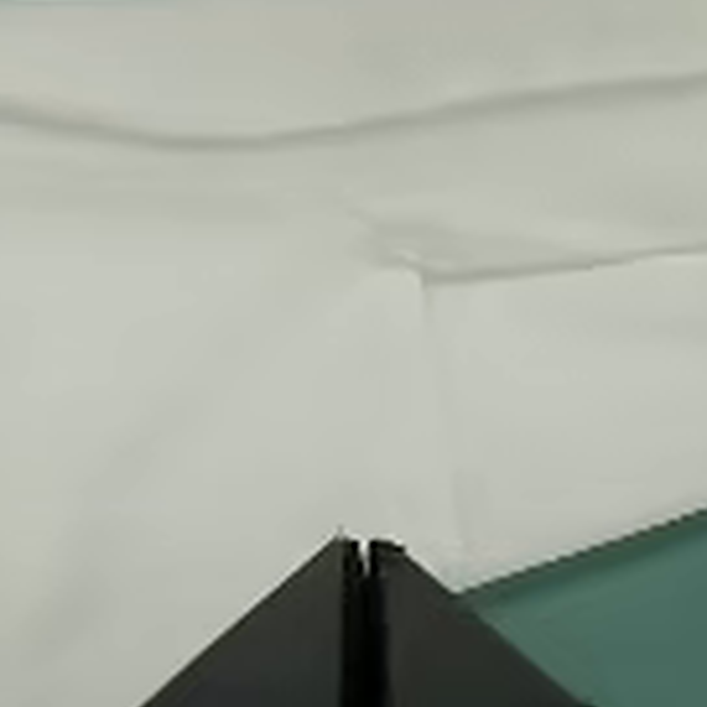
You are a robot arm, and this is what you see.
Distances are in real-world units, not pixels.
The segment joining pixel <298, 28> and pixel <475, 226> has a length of 7 cm.
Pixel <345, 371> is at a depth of 32 cm.
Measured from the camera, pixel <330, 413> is 32 cm away.
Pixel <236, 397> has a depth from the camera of 31 cm.
